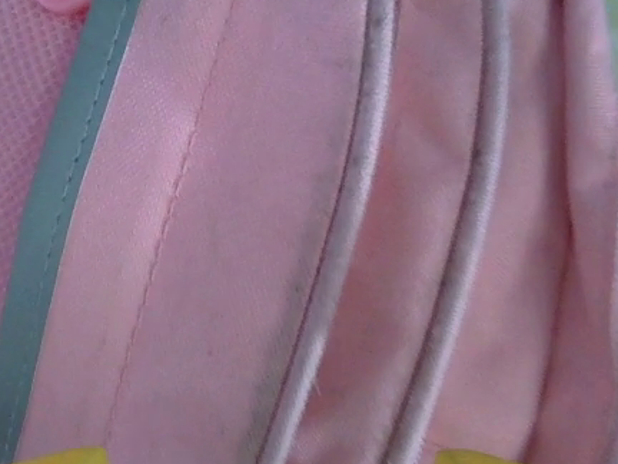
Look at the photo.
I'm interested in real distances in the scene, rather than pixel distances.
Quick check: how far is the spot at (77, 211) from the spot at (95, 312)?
20 mm
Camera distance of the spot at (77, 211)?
103 mm
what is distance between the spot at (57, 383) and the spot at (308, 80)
74 mm
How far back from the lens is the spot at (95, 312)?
104 mm
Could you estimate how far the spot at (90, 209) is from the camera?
104 mm
